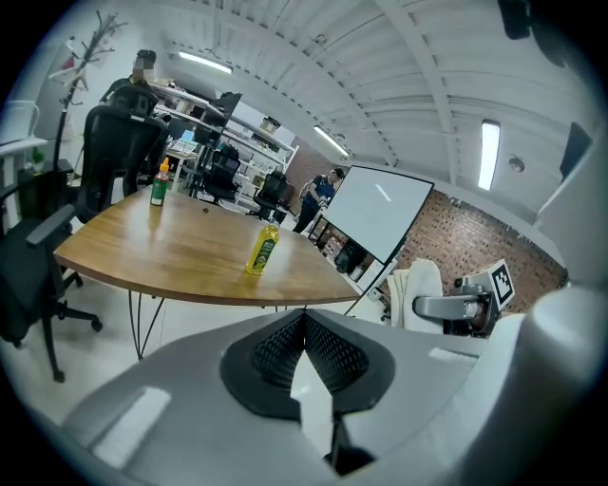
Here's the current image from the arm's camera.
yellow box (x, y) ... not visible
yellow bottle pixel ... (263, 250)
